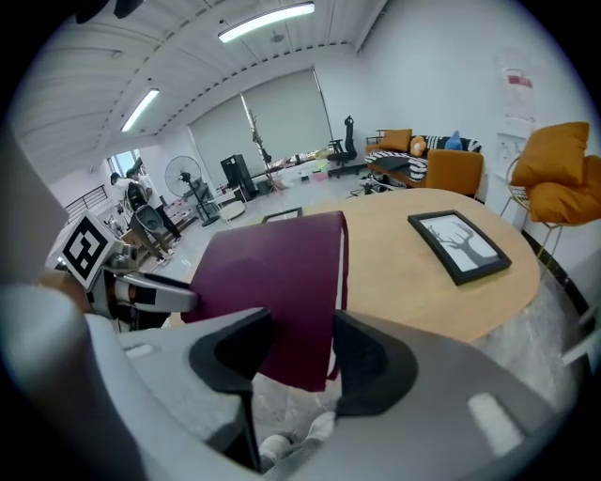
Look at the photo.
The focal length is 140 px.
Input: How far away does the book seen at (x=276, y=282) sit from the point where this was shot?
Output: 11 cm.
Input: 46 cm: is the table seen at (x=404, y=282) farther than that from the camera? (yes/no)
Output: No.
Input: What's the camera's distance to point (x=275, y=170)?
Output: 328 cm.
Input: distance from camera to point (x=204, y=206)?
Output: 277 cm.
Input: need distance the table seen at (x=404, y=282) to the book seen at (x=276, y=282)
Output: 20 cm.
